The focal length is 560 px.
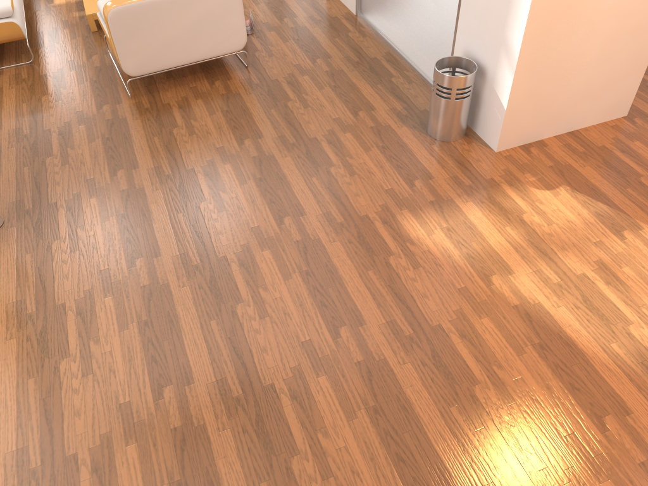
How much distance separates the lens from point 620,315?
2.56 metres

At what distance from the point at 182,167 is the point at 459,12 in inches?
75.9

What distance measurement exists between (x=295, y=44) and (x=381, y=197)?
6.44 feet

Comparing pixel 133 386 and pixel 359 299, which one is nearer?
pixel 133 386

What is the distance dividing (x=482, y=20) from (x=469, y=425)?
7.36 feet

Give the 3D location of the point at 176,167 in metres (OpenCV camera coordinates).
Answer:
(-0.90, -0.46, 3.43)

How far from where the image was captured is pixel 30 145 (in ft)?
11.9

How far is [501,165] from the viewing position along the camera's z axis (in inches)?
132

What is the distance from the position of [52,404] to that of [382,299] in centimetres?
150

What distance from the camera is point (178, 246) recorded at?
9.69 feet

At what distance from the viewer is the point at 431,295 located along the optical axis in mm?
2678

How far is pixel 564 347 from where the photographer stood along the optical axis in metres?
2.45

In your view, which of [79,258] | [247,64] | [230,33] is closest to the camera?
[79,258]

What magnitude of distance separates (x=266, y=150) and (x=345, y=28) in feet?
5.82

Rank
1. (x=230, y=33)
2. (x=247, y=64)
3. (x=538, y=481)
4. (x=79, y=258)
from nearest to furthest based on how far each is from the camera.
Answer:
(x=538, y=481) < (x=79, y=258) < (x=230, y=33) < (x=247, y=64)

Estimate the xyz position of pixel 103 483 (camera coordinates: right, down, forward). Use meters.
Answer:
(-0.82, 0.90, 2.10)

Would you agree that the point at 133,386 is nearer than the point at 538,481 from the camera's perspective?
No

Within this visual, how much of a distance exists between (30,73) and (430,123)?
307 centimetres

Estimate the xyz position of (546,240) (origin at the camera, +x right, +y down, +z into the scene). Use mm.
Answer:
(1152, -11, 2907)

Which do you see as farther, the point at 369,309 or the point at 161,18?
the point at 161,18

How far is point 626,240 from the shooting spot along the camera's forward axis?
9.50 feet

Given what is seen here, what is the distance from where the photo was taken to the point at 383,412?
2262mm

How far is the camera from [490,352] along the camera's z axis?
96.2 inches
